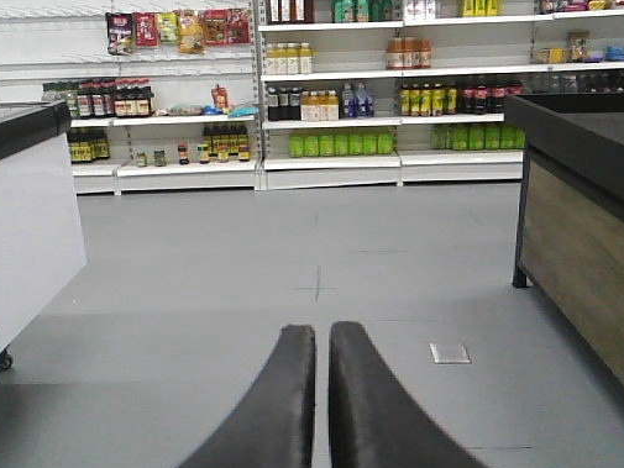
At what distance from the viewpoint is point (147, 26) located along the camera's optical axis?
3953 millimetres

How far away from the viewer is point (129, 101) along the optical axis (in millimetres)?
3879

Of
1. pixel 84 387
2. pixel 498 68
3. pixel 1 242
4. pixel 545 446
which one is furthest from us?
pixel 498 68

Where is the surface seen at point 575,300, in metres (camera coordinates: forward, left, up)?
(1.863, -0.797, -0.202)

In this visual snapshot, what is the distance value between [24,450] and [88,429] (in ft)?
0.521

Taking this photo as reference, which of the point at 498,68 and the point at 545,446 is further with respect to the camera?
the point at 498,68

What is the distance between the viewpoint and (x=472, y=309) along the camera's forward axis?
2269mm

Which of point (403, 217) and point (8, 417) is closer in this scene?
point (8, 417)

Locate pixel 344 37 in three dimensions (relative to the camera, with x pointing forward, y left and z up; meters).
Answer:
(3.957, -0.208, 1.285)

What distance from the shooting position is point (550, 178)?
2.004 metres

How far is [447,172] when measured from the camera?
12.772 feet

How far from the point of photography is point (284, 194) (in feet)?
12.528

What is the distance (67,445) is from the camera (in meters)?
1.625

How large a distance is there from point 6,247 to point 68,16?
3.006 metres

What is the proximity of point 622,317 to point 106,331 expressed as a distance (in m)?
1.660

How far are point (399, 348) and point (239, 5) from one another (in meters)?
2.789

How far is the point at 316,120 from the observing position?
3.881 metres

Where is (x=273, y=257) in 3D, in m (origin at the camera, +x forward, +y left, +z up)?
(2.829, 0.179, -0.108)

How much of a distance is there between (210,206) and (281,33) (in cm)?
124.3

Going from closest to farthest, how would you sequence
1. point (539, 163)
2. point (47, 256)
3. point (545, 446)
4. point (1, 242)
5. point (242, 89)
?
1. point (1, 242)
2. point (545, 446)
3. point (47, 256)
4. point (539, 163)
5. point (242, 89)

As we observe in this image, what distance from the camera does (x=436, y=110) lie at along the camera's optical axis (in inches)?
153.11

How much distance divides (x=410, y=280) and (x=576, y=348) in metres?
0.723

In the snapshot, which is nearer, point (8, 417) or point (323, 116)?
point (8, 417)
